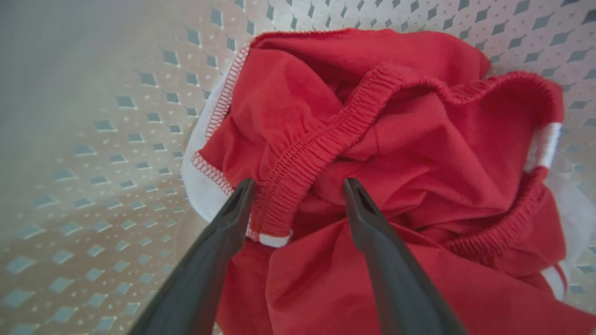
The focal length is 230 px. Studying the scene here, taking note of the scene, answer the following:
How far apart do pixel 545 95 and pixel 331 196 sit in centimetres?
10.9

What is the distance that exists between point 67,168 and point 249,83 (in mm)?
81

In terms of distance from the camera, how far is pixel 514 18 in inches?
4.33

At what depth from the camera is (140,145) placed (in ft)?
0.341

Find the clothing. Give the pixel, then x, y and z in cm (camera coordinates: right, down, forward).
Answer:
[418,153], at (5.5, -1.1, 10.2)

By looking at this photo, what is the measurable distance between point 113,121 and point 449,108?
0.148m

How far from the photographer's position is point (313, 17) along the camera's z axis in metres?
0.121

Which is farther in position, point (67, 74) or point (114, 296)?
point (114, 296)

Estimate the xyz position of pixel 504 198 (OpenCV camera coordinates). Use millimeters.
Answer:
(88, 9, 93)

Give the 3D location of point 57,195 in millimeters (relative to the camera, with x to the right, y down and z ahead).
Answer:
(-96, 7, 83)

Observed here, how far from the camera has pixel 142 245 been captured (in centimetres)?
13.5

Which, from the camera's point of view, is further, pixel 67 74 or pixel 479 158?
pixel 479 158

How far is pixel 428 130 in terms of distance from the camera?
3.70 inches

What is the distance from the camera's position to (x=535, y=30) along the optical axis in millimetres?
107

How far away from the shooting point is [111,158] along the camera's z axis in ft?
0.312

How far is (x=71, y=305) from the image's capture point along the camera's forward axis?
91 millimetres

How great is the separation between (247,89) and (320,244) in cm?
8.0
